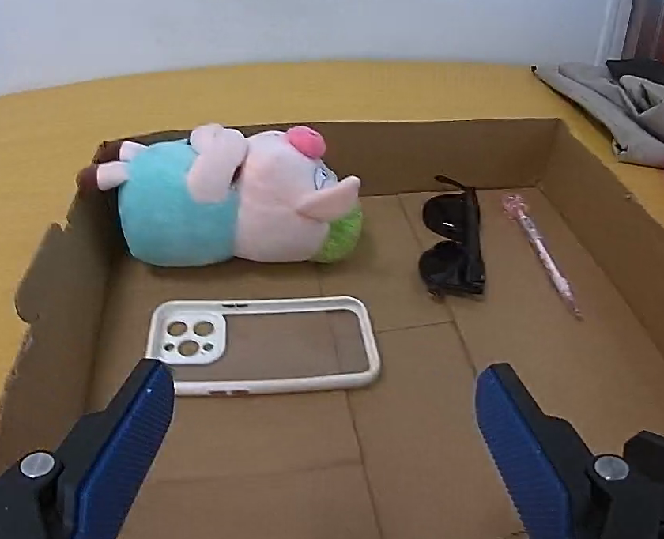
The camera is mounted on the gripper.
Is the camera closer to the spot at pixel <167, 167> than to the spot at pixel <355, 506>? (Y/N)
N

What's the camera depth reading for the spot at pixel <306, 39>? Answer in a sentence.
That's 78 cm.

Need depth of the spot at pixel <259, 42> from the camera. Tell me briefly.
77 cm, roughly.

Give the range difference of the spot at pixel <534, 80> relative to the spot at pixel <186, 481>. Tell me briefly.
About 56 cm.

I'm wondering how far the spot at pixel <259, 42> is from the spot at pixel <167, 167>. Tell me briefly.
approx 55 cm

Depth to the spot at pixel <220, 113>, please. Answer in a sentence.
Its depth is about 62 cm.

